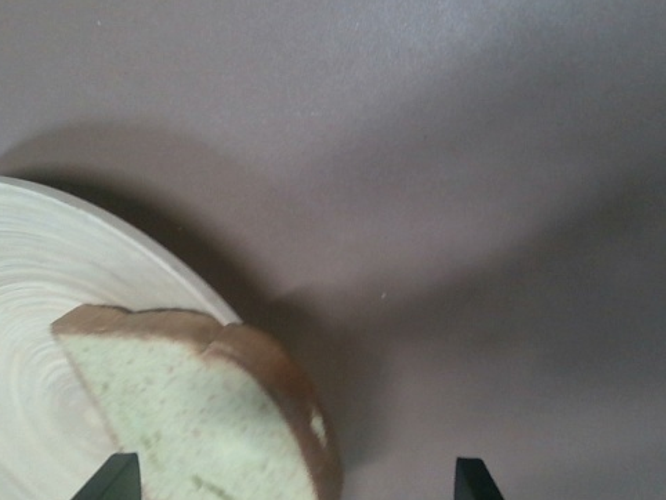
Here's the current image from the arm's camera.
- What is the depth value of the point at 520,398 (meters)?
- around 0.232 m
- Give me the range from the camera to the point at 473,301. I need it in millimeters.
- around 224 mm
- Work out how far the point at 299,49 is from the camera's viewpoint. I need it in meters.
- around 0.212 m
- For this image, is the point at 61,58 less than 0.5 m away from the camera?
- yes
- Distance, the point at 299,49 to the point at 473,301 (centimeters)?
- around 12.4 cm
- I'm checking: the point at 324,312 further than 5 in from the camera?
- yes
